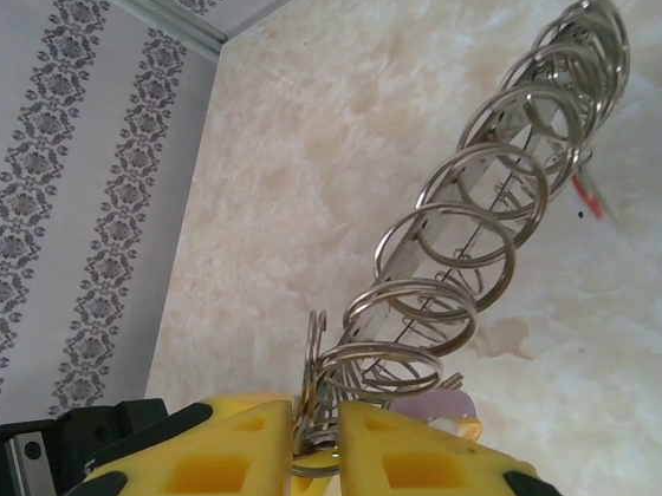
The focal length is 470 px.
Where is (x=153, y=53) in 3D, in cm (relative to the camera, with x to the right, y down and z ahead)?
(-29.0, -31.7, 74.2)

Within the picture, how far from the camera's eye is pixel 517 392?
0.990ft

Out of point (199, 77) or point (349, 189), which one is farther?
point (199, 77)

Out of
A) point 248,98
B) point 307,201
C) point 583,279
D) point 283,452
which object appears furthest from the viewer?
point 248,98

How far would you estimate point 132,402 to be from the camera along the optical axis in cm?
18.2

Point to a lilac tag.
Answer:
(429, 406)

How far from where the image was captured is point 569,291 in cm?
29.5

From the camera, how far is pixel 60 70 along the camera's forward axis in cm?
64.6

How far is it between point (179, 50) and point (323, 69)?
0.36m

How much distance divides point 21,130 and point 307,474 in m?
0.68

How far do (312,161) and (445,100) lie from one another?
0.16 metres

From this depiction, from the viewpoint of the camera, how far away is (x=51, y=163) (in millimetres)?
635

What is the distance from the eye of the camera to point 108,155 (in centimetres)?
69.0

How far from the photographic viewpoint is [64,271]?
25.36 inches

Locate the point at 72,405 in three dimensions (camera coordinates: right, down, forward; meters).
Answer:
(-0.369, 0.226, 0.646)

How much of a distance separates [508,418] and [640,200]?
15.6 cm

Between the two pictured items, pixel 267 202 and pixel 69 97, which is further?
pixel 69 97

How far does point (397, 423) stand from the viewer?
0.08 metres
